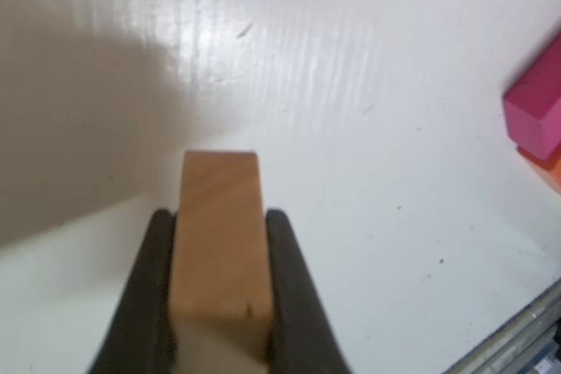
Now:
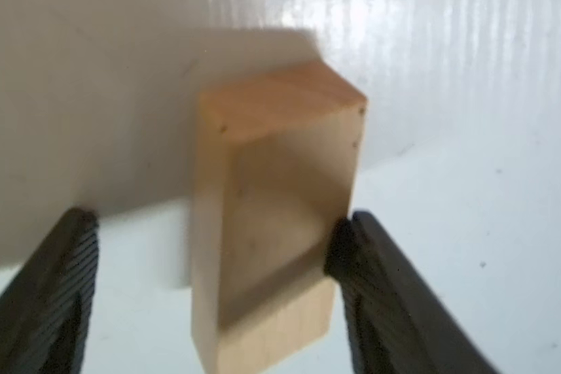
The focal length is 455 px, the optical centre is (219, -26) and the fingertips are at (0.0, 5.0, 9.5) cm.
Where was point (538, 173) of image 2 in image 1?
[438, 132]
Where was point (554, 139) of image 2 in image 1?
[450, 105]
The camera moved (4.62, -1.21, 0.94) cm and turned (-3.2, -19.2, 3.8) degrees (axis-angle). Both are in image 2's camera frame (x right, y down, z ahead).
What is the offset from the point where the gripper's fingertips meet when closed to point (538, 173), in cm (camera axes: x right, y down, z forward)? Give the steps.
In image 1: (438, 132)
Lens distortion: small
Corrected for the turn = (438, 132) rotated by (3.2, 19.2, -3.8) degrees = (678, 118)
Disparity in x = 678 - 538 = 140 px
Pixels from centre = 678 - 219 = 459 px
Depth = (focal length × move right - pixels from centre × move ahead) / disparity = (455 × 4.62 - 459 × 0.94) / 140 = (2102.1 - 431.46) / 140 = 1670.64 / 140 = 11.9 cm
Right of the camera ≈ 8.4 cm
Down from the camera ≈ 4.9 cm
From the fingertips = (right, down, depth) - fingertips = (8.4, 4.9, 11.9) - (0.0, 5.0, 9.5) = (8.4, -0.1, 2.4) cm
Would closing now pinch that exact spot? no
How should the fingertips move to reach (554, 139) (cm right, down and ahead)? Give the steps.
In image 1: (450, 105)
Lens distortion: small
Corrected for the turn = (450, 105) rotated by (3.2, 19.2, -3.8) degrees = (696, 85)
Disparity in x = 696 - 554 = 142 px
Pixels from centre = 696 - 219 = 477 px
Depth = (focal length × move right - pixels from centre × move ahead) / disparity = (455 × 4.62 - 477 × 0.94) / 142 = (2102.1 - 448.38) / 142 = 1653.72 / 142 = 11.6 cm
Right of the camera ≈ 8.6 cm
Down from the camera ≈ 3.9 cm
From the fingertips = (right, down, depth) - fingertips = (8.6, 3.9, 11.6) - (0.0, 5.0, 9.5) = (8.6, -1.1, 2.1) cm
Would closing now pinch that exact spot? no
